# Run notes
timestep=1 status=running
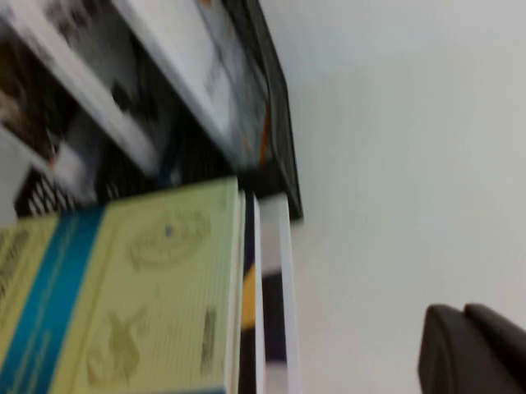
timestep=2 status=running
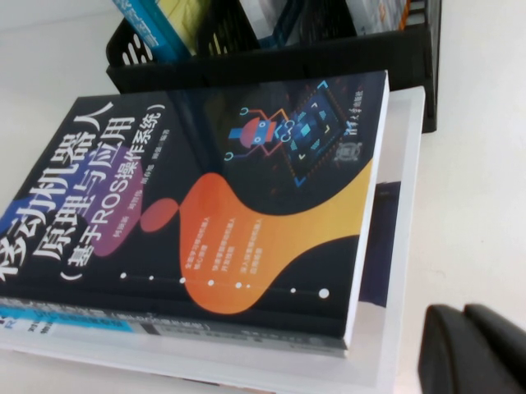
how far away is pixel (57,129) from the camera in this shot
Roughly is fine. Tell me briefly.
Along the camera's viewing axis, pixel (57,129) is 39 centimetres out.
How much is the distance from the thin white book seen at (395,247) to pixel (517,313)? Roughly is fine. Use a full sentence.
Going straight from the thin white book seen at (395,247) to pixel (517,313) covers 8 centimetres.
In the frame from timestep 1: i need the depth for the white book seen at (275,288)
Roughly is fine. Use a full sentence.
Along the camera's viewing axis, the white book seen at (275,288) is 38 centimetres out.
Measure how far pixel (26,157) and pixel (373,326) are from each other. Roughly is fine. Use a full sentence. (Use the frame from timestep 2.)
Measured point to point, pixel (26,157) and pixel (373,326) are 38 centimetres apart.
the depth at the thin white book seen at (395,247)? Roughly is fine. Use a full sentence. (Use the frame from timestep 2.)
The thin white book seen at (395,247) lies at roughly 28 centimetres from the camera.
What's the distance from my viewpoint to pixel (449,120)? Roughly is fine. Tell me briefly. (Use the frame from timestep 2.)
The photo places pixel (449,120) at a depth of 38 centimetres.
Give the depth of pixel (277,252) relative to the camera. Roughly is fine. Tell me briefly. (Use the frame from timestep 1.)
In camera coordinates, pixel (277,252) has a depth of 40 centimetres.
